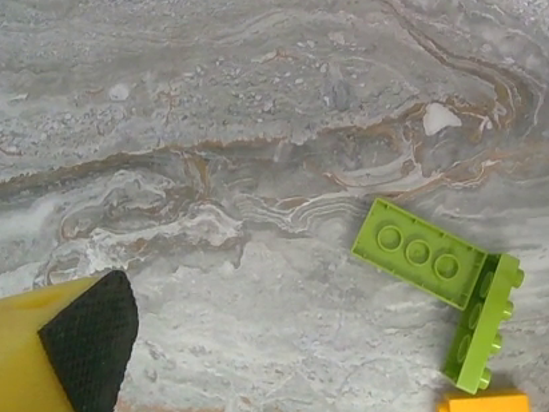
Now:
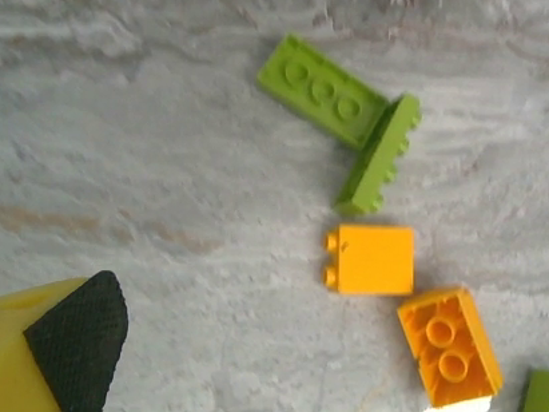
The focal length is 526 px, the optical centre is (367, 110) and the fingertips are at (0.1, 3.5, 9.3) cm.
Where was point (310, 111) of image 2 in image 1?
[408, 274]
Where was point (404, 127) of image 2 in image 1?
[506, 289]
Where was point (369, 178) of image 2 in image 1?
[475, 348]
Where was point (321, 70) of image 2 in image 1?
[414, 228]
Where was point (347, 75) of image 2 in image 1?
[442, 231]
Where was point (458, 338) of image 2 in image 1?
out of view
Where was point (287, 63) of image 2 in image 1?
[380, 228]
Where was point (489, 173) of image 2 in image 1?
out of view
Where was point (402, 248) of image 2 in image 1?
out of view
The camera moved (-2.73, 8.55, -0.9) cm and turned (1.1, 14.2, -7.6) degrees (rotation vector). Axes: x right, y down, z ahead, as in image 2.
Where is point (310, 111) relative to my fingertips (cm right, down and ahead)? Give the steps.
Same point in image 1: (408, 274)
Lens distortion: small
With the camera's turn undone = (408, 274) rotated by (-1.1, -14.2, 7.6) degrees = (253, 283)
Disparity in y = 283 - 111 = 172 px
Pixels from centre = 283 - 110 = 173 px
Depth = (focal length × move down - pixels from centre × move ahead) / disparity = (526 × 8.55 - 173 × (-0.9)) / 172 = (4497.3 - (-155.7)) / 172 = 4653 / 172 = 27.1 cm
Right of the camera = (x - centre x) × depth / focal length = (310 - 367) × 27.1 / 526 = -2.9 cm
Down from the camera = (y - centre y) × depth / focal length = (111 - 110) × 27.1 / 526 = 0.1 cm
Offset = (right, down, depth) - fingertips = (-2.9, 0.1, 27.1) - (0.1, 3.5, 9.3) = (-3.0, -3.4, 17.8) cm
Would closing now pinch that exact spot? no
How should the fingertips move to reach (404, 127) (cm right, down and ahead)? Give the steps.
Same point in image 1: (506, 289)
Lens distortion: small
With the camera's turn undone = (506, 289) rotated by (-1.1, -14.2, 7.6) degrees = (349, 303)
Disparity in y = 303 - 127 = 176 px
Pixels from centre = 303 - 110 = 193 px
Depth = (focal length × move down - pixels from centre × move ahead) / disparity = (526 × 8.55 - 193 × (-0.9)) / 176 = (4497.3 - (-173.7)) / 176 = 4671 / 176 = 26.5 cm
Right of the camera = (x - centre x) × depth / focal length = (404 - 367) × 26.5 / 526 = 1.9 cm
Down from the camera = (y - centre y) × depth / focal length = (127 - 110) × 26.5 / 526 = 0.9 cm
Offset = (right, down, depth) - fingertips = (1.9, 0.9, 26.5) - (0.1, 3.5, 9.3) = (1.8, -2.6, 17.2) cm
Would closing now pinch that exact spot? no
